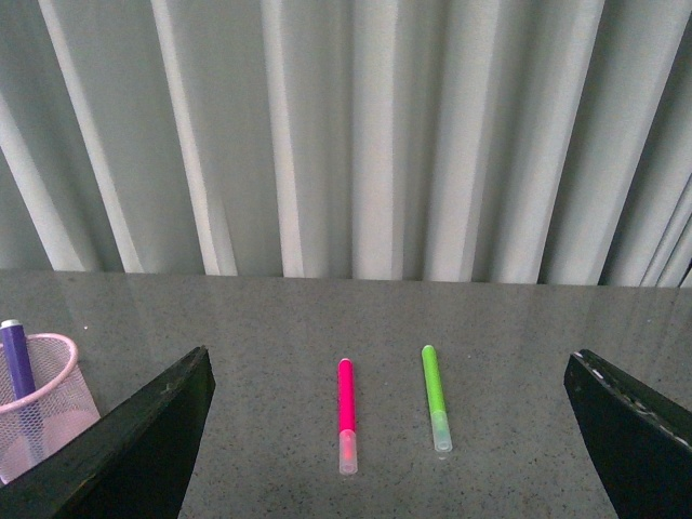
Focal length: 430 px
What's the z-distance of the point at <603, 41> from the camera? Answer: 0.500m
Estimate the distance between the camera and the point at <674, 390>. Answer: 0.452m
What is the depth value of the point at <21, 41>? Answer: 0.549m
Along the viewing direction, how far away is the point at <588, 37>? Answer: 0.464m
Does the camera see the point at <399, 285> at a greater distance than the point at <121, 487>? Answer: Yes
